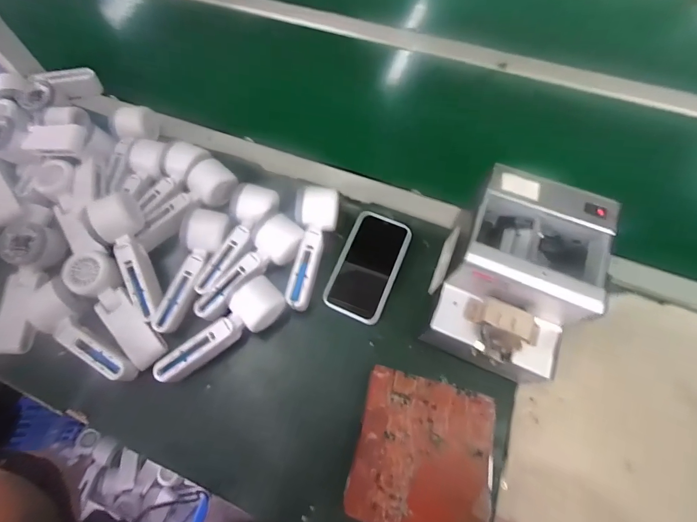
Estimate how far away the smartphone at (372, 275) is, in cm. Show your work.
Edge pixels: (388, 218), (346, 316)
Physical size parallel to the image plane ≈ 14.3 cm
Size in the image = √((388 − 346)² + (316 − 218)²) = 107 px
Focal length ≈ 370 px
Depth = focal length × physical size / size in the image = 370 × 14.3 / 107 = 49.4 cm
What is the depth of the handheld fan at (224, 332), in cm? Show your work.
Edge pixels: (161, 382), (272, 283)
Physical size parallel to the image plane ≈ 18.0 cm
Size in the image = √((272 − 161)² + (382 − 283)²) = 149 px
Depth = focal length × physical size / size in the image = 370 × 18.0 / 149 = 44.7 cm
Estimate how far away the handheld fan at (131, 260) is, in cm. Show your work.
Edge pixels: (95, 199), (157, 308)
Physical size parallel to the image plane ≈ 15.7 cm
Size in the image = √((157 − 95)² + (308 − 199)²) = 125 px
Depth = focal length × physical size / size in the image = 370 × 15.7 / 125 = 46.5 cm
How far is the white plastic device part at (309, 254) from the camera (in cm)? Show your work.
Edge pixels: (318, 186), (304, 311)
Physical size parallel to the image plane ≈ 16.3 cm
Size in the image = √((318 − 304)² + (311 − 186)²) = 126 px
Depth = focal length × physical size / size in the image = 370 × 16.3 / 126 = 47.9 cm
